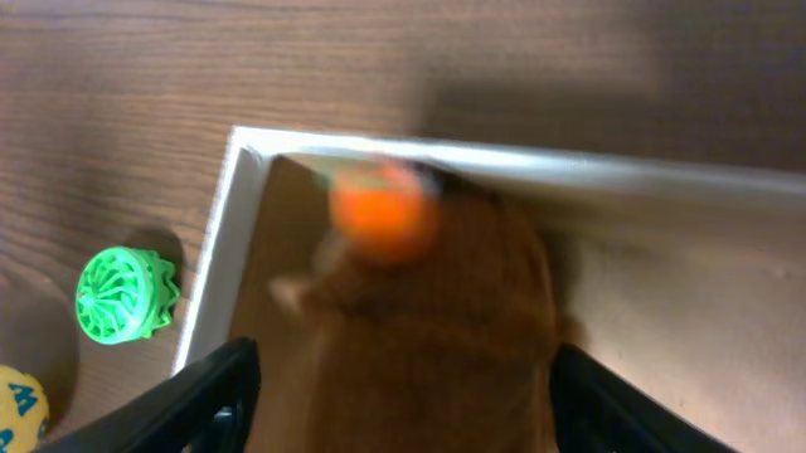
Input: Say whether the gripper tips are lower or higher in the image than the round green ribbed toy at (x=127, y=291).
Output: Lower
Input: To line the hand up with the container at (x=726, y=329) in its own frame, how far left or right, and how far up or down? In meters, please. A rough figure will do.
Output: 0.12 m right; 0.02 m down
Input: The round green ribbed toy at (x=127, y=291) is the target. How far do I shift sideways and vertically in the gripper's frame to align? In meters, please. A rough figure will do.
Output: 0.14 m left; 0.05 m down
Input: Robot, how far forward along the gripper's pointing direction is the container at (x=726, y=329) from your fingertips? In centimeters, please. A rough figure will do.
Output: 4 cm
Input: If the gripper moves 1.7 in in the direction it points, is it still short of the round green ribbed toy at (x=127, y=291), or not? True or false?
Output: True
